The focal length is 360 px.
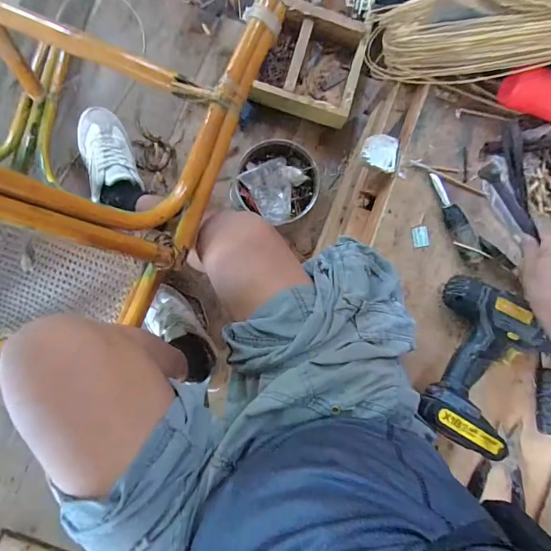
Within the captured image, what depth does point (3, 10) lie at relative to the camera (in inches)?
16.61

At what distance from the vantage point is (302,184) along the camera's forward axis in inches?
30.17

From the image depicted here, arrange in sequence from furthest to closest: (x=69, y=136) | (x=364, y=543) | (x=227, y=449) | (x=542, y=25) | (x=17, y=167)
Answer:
1. (x=69, y=136)
2. (x=17, y=167)
3. (x=542, y=25)
4. (x=227, y=449)
5. (x=364, y=543)

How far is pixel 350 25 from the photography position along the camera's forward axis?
74.3cm

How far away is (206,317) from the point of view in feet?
2.59

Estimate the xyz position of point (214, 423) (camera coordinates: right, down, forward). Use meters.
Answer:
(-0.068, 0.162, 0.397)

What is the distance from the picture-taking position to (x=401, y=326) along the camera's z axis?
0.45 m

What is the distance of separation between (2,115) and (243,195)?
547mm

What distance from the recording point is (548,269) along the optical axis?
41.6 cm

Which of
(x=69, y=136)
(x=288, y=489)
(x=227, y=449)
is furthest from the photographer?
(x=69, y=136)

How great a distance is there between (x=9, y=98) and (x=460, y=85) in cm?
87.2

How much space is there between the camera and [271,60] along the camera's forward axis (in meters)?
0.77

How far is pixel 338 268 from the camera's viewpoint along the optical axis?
0.47 meters

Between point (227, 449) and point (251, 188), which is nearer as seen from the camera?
point (227, 449)

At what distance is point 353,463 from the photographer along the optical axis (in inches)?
11.85

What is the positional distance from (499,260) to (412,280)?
12.4 cm

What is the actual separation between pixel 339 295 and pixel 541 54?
0.38 metres

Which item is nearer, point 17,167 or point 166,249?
point 166,249

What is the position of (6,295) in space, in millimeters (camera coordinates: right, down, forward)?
(-523, 38, 693)

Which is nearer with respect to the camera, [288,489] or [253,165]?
[288,489]

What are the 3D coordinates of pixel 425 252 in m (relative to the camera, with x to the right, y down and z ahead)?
(0.215, -0.033, 0.520)

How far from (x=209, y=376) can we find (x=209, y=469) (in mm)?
324

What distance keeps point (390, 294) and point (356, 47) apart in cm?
59.1
